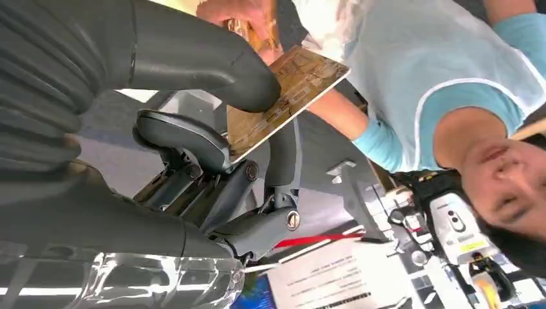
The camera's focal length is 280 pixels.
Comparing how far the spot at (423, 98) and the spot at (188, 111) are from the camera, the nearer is the spot at (423, 98).
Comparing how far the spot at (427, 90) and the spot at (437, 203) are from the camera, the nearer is the spot at (427, 90).
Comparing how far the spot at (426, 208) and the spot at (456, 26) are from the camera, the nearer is the spot at (456, 26).
